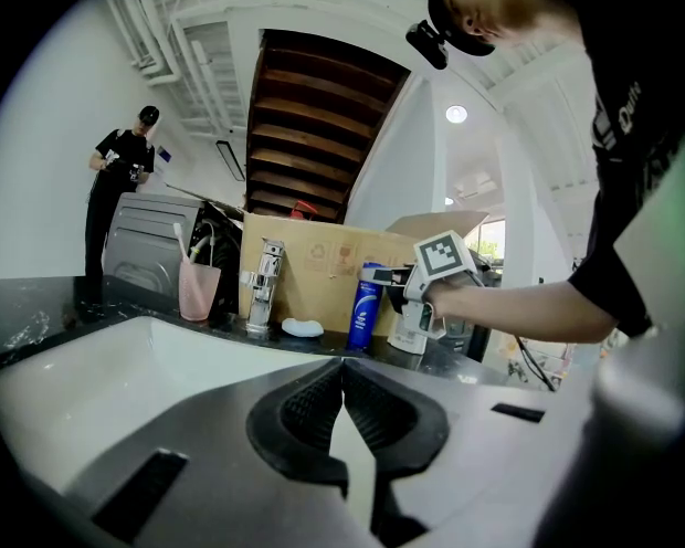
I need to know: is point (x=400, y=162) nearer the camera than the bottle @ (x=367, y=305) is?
No.
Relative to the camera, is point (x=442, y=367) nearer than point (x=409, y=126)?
Yes.
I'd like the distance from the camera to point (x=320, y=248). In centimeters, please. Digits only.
37.0
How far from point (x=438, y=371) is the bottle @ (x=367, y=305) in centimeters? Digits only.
19.3
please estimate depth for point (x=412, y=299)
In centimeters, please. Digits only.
25.1
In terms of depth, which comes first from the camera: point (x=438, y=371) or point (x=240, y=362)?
point (x=240, y=362)
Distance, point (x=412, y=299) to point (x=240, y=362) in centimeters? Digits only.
27.9
